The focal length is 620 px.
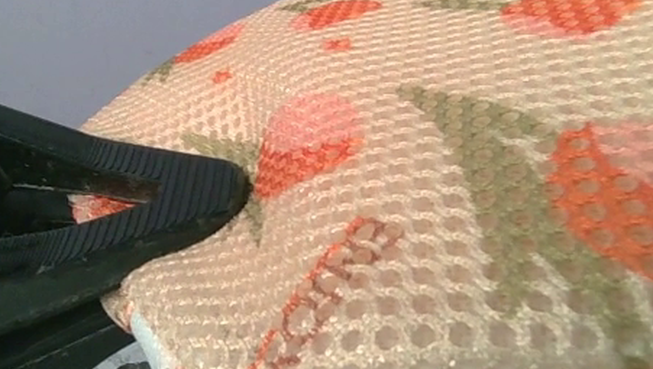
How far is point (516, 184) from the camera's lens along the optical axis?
0.247ft

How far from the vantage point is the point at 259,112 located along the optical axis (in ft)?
0.374

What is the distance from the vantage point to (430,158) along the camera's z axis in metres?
0.083

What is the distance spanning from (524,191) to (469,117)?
0.053 feet

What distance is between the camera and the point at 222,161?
10.9 centimetres

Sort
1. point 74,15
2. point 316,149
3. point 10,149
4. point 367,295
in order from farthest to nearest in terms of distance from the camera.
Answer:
point 74,15, point 10,149, point 316,149, point 367,295

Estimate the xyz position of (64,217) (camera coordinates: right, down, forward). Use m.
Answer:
(-0.059, 0.008, 0.134)

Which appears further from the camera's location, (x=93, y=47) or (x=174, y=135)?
(x=93, y=47)

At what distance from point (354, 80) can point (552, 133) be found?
35 millimetres

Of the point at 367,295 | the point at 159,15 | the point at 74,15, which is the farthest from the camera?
the point at 159,15

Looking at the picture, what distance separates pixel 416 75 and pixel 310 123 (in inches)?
0.70

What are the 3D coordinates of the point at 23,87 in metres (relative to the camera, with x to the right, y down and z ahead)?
(-0.274, -0.088, 0.529)

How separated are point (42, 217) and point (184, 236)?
0.182 ft

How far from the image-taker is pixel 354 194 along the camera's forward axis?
83 mm

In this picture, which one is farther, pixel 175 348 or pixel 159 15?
pixel 159 15

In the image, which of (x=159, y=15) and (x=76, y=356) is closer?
(x=76, y=356)

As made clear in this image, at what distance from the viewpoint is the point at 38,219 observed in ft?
0.445

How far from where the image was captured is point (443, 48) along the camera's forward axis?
0.341 feet

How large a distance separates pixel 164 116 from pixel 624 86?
8.6 cm

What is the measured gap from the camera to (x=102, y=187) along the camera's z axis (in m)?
0.117

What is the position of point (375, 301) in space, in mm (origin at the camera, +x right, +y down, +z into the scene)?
(5, 13, 70)

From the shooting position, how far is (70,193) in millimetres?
125

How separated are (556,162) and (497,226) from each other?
0.42 inches
